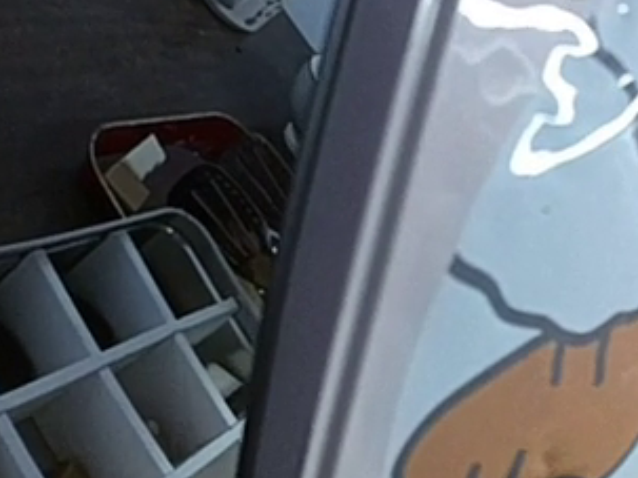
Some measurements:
- point 356,373 distance to camera (m): 0.071
- farther of point 293,356 and point 234,28: point 234,28
- measured depth of point 565,196 (m): 0.075
- depth at point 403,190 (m): 0.066
